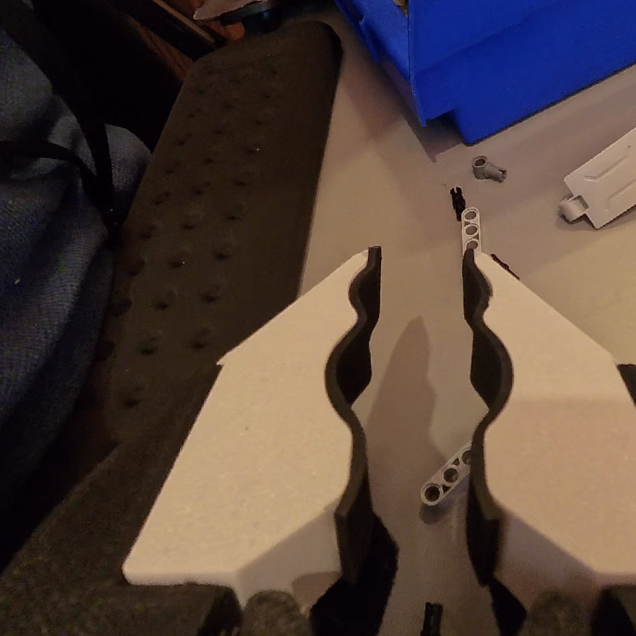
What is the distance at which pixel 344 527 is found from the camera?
0.071 metres

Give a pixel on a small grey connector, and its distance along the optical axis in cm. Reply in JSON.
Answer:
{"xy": [488, 169], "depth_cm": 23.1}

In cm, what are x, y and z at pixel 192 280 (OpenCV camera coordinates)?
(-4.9, -1.6, 24.8)

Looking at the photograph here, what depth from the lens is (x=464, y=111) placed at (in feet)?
0.767

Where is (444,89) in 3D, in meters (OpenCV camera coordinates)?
(0.054, -0.094, 0.221)

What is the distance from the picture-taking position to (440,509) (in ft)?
0.568

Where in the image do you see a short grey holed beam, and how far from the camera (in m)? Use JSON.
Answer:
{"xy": [446, 480], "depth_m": 0.170}

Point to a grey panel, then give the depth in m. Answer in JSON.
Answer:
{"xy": [618, 176], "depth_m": 0.191}

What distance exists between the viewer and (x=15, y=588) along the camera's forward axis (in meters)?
0.069

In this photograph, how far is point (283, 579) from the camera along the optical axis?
2.70 inches

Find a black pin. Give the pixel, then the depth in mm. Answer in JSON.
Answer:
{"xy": [456, 200], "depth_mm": 230}

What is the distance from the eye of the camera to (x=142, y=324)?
24.7cm

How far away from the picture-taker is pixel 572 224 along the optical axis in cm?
20.6

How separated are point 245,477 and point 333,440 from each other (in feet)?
0.041

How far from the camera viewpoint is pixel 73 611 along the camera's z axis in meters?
0.065
